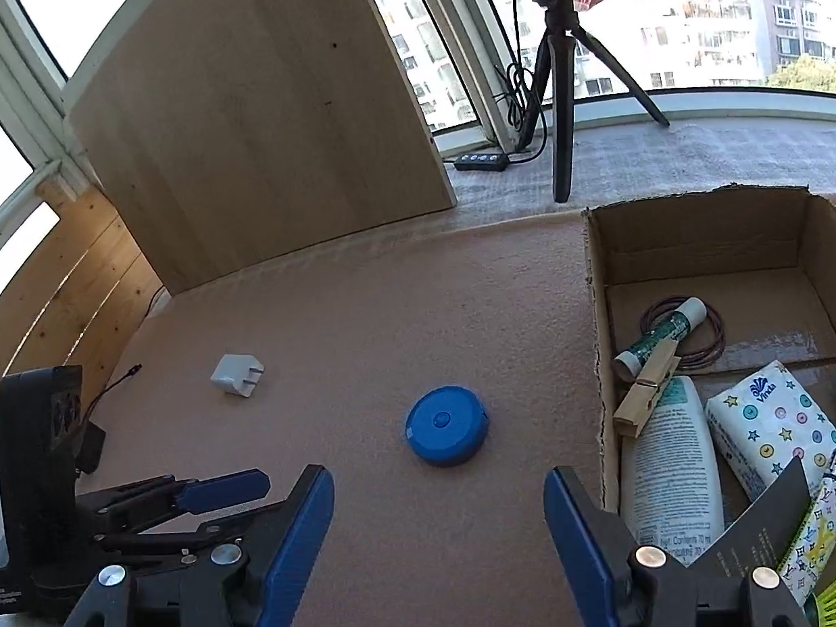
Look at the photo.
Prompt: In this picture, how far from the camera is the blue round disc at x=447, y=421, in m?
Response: 0.243m

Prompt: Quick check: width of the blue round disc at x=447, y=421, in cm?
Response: 4.8cm

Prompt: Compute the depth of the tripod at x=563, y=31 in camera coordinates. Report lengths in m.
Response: 0.270m

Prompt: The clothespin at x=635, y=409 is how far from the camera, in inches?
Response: 6.7in

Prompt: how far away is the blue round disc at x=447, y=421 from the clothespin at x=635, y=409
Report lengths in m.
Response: 0.110m

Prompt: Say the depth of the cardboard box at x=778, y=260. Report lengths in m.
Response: 0.205m

